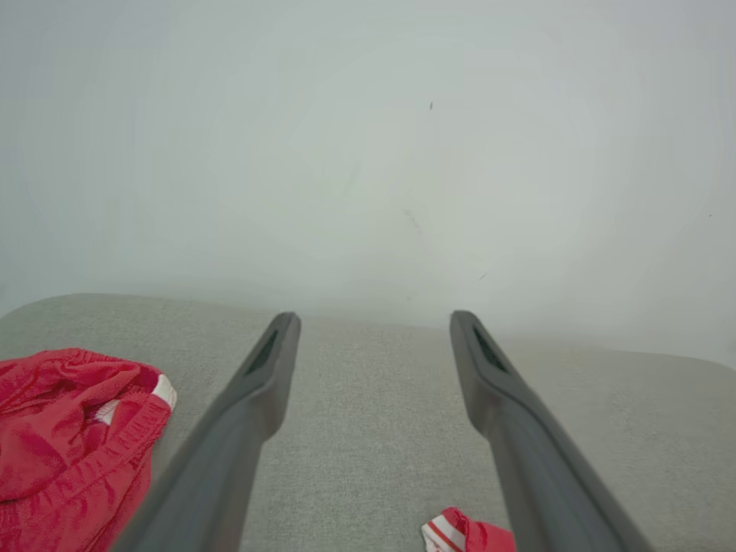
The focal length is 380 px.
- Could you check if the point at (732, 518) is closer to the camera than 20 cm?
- No.
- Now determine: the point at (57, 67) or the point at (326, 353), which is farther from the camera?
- The point at (57, 67).
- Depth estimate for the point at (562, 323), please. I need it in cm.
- About 74.1 cm.
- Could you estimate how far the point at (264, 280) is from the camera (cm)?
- About 61.5 cm.
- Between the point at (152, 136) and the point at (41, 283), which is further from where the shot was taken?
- The point at (41, 283).
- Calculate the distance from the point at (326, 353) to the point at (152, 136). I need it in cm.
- About 37.6 cm.
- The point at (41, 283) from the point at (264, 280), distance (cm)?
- About 35.0 cm.
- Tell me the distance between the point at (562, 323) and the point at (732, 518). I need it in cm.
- About 45.3 cm.
